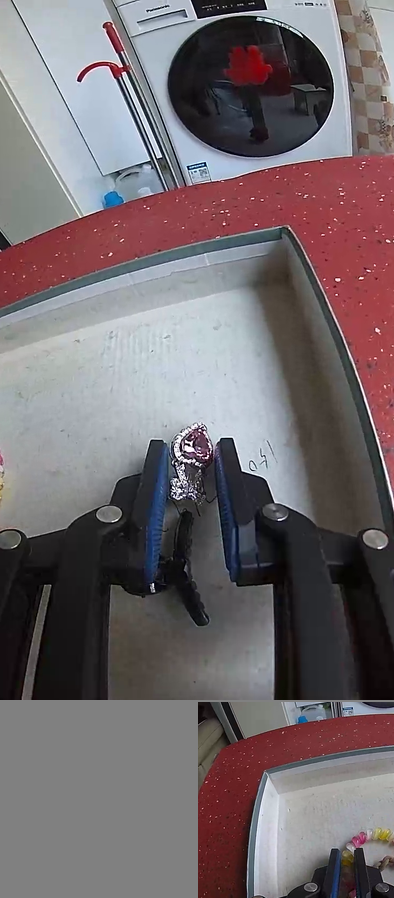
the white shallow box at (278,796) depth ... 19 centimeters.
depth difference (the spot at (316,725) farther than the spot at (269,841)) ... 13 centimeters.
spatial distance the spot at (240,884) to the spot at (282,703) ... 77 centimeters.
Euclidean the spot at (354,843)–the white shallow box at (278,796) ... 9 centimeters.
